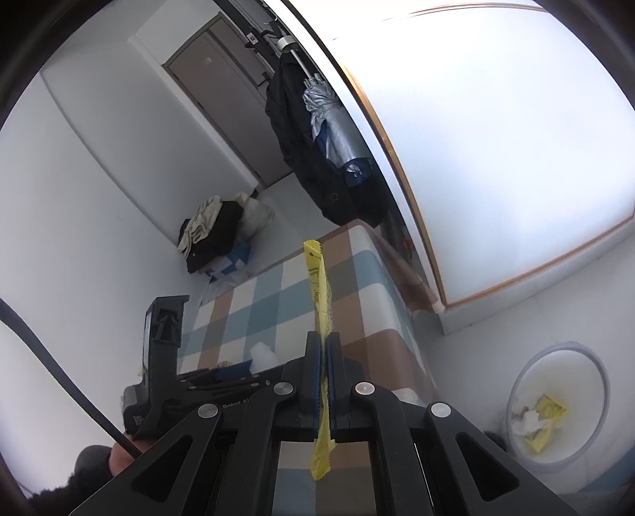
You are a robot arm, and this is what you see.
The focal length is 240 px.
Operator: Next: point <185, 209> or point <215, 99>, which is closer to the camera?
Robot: Should be point <185, 209>.
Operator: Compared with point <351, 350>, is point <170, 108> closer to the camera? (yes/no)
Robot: No
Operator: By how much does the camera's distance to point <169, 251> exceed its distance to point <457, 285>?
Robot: Approximately 0.84m.
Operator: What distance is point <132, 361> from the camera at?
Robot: The camera is 0.87m from point <132, 361>.
